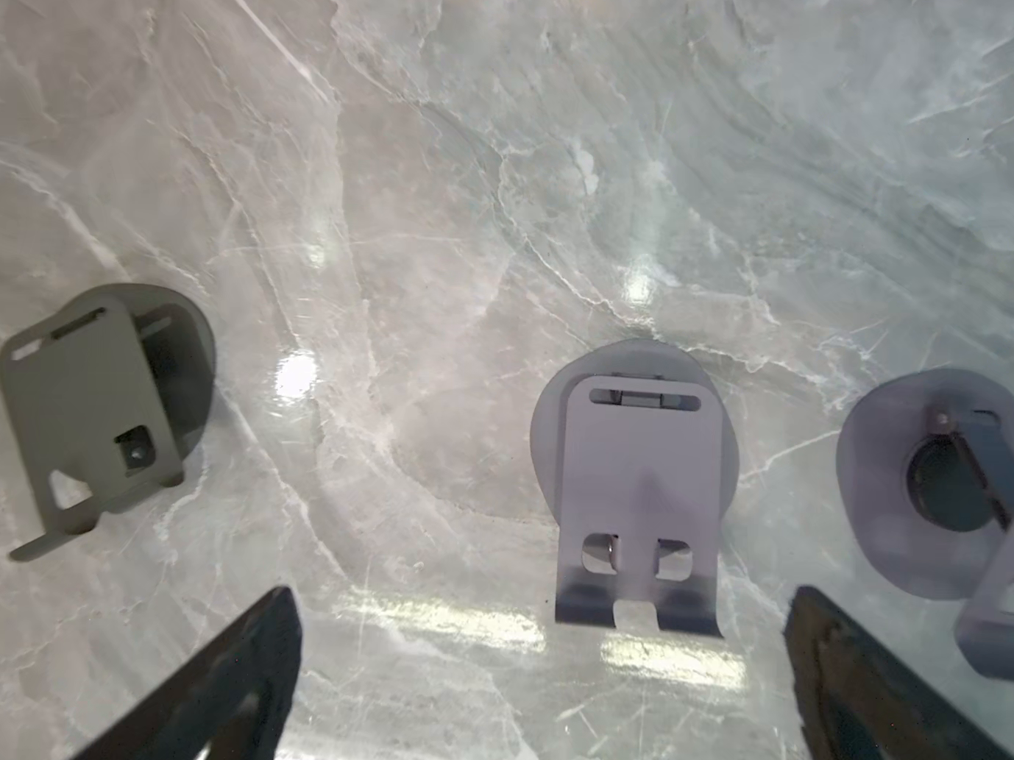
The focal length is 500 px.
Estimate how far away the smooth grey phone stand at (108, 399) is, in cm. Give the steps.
Actual size ≈ 8.6 cm
Edges: (100, 287), (116, 512)
Apparent size = √((116 - 100)² + (512 - 287)²) = 226 px
Depth = focal length × actual size / apparent size = 500 × 8.6 / 226 = 19.0 cm
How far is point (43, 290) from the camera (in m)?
0.23
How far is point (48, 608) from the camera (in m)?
0.21
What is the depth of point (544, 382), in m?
0.22
